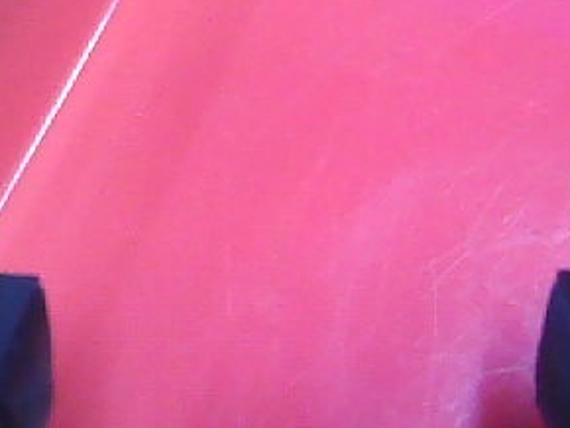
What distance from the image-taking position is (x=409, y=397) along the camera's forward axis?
0.16 meters

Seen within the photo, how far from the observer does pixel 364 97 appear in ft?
0.61

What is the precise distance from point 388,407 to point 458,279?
0.02 m

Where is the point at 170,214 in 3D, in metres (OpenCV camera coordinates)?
(-0.022, 0.000, 0.184)

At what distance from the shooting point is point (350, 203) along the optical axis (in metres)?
0.18

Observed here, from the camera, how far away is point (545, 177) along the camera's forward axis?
172 millimetres

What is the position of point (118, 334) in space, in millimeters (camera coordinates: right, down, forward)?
(-29, 21, 177)

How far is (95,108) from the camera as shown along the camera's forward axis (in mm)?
196

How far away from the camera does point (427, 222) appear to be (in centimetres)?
17.3

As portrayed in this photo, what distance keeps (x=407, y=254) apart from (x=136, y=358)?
0.166 feet

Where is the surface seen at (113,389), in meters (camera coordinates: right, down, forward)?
(-0.029, 0.030, 0.173)

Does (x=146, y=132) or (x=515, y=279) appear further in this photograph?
(x=146, y=132)

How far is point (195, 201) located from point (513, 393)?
6.6 cm

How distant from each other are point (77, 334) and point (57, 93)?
0.167ft

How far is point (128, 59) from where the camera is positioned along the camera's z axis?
0.654ft

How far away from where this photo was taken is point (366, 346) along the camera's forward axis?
0.547 ft

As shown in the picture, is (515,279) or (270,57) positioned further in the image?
(270,57)

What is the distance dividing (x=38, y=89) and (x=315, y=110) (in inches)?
2.22

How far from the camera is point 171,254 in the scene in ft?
0.59

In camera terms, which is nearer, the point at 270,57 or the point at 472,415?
the point at 472,415
